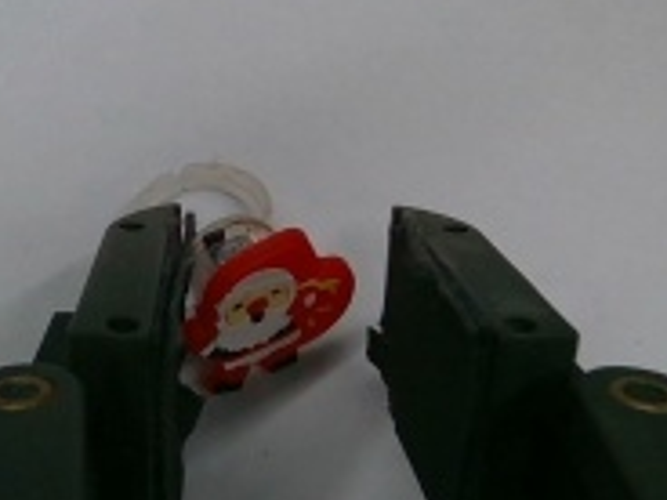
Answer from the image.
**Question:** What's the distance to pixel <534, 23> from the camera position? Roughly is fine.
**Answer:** Approximately 15 cm.

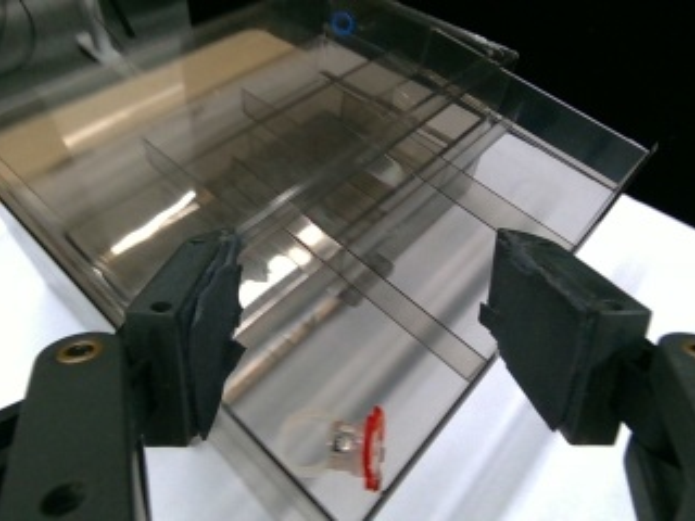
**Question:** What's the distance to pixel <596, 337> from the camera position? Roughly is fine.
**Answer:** Approximately 8 cm.

